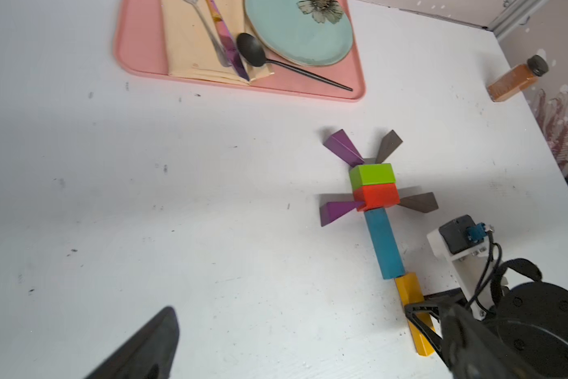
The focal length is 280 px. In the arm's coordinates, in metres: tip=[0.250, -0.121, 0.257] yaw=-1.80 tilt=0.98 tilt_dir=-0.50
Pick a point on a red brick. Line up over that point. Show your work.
Red brick: pixel (378, 197)
Where the gripper would land: (227, 311)
Gap right in the image: about 0.191 m
Gap up in the image: about 0.136 m
Image right, in the arm's axes = (cos(yaw), sin(yaw)) = (cos(-1.80), sin(-1.80)) = (-0.227, -0.974)
Image up, in the arm's axes = (-sin(yaw), cos(yaw)) = (0.974, -0.227)
Move = gap right * image right + gap up * image up = 0.191 * (-0.227, -0.974) + 0.136 * (0.974, -0.227) = (0.089, -0.217) m
Target = tip + move = (0.250, -0.121) + (0.089, -0.217) = (0.339, -0.338) m
Length of the move = sqrt(0.089^2 + (-0.217)^2) = 0.235 m
Already lined up (within 0.02 m)? 0.235 >= 0.02, so no
